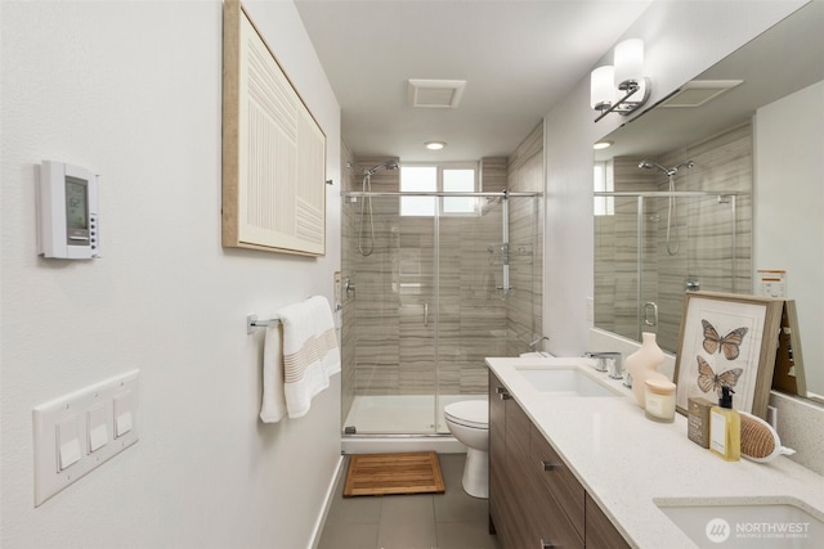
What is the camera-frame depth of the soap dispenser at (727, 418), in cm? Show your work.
Edge pixels: (725, 385), (725, 460)
True span across the view ≈ 19.1 cm
Span in pixels = 460 − 385 = 75 px
Focal length ≈ 390 px
Depth = focal length × true span / span in pixels = 390 × 19.1 / 75 = 99.3 cm
